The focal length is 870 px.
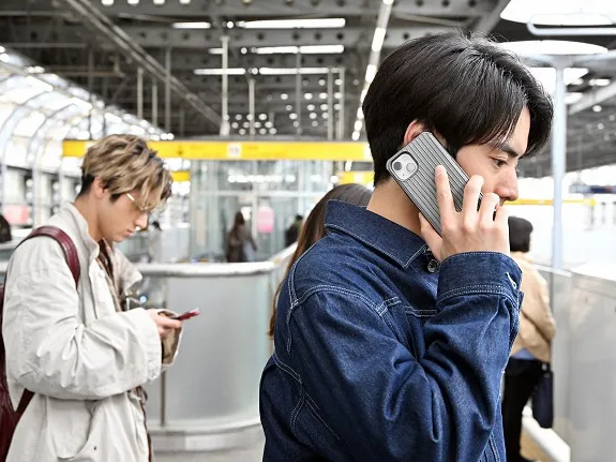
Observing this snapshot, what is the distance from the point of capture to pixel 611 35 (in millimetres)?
7190

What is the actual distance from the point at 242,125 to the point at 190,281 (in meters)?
27.4

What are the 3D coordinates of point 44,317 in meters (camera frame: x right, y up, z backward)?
(-0.62, -0.20, -2.04)

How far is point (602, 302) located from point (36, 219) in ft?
71.5

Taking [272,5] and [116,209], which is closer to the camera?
[116,209]

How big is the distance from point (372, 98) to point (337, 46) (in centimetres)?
1671

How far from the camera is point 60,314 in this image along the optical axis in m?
2.07

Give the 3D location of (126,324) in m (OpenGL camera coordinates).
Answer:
(-0.45, -0.23, -2.19)

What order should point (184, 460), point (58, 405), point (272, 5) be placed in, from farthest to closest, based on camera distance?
point (272, 5) → point (184, 460) → point (58, 405)

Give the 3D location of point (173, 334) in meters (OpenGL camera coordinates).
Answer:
(-0.40, -0.31, -2.61)

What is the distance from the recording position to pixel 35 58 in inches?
688

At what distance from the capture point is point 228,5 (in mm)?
12916

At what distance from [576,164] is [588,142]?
10649 mm

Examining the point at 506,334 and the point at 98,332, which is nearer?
the point at 506,334

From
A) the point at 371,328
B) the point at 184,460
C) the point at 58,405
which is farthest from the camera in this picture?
the point at 184,460

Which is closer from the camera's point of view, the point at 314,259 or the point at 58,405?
the point at 314,259

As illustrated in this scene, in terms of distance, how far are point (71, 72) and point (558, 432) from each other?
14.4 metres

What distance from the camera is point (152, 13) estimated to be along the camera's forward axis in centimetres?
1322

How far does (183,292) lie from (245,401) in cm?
94

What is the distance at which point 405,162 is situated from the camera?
116 cm

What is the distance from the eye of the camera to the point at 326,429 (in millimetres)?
1118

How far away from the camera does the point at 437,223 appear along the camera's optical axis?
1154 millimetres

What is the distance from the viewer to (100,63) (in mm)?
19225
